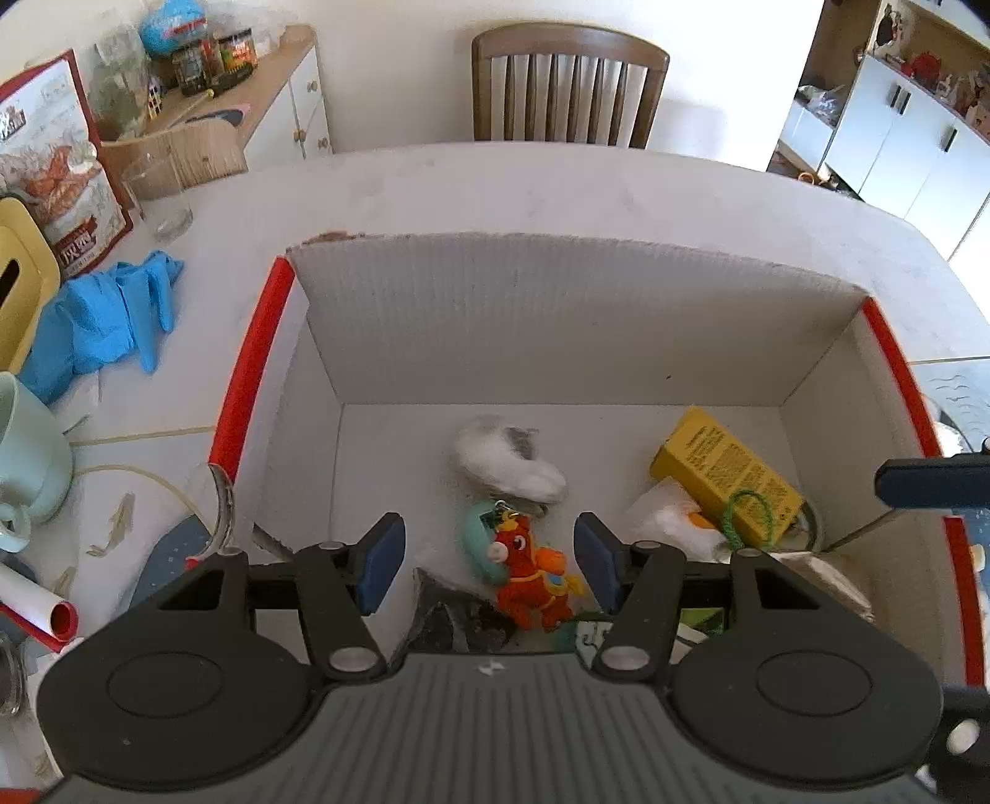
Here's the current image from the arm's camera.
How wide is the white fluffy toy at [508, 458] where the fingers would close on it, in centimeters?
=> 3.1 centimeters.
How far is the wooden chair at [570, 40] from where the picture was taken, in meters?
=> 0.683 meters.
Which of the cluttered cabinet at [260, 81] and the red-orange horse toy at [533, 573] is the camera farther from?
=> The cluttered cabinet.
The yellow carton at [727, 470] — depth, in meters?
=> 0.179 meters.
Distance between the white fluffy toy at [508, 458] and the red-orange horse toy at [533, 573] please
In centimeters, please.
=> 4.9 centimeters.
